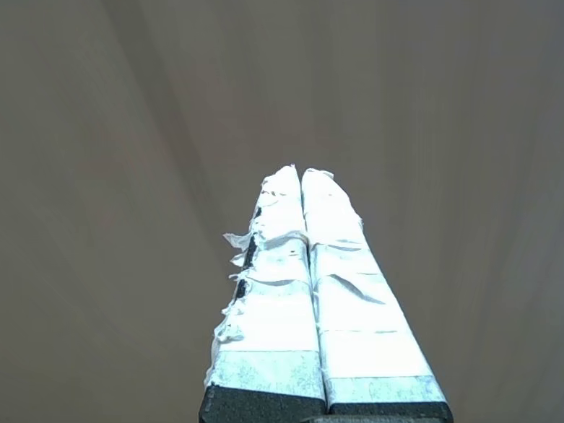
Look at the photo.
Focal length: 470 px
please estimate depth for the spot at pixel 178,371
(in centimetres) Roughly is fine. roughly 57 centimetres
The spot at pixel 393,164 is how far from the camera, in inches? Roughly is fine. roughly 14 inches
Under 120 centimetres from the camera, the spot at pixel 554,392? yes
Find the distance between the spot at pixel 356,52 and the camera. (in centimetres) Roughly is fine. roughly 29 centimetres
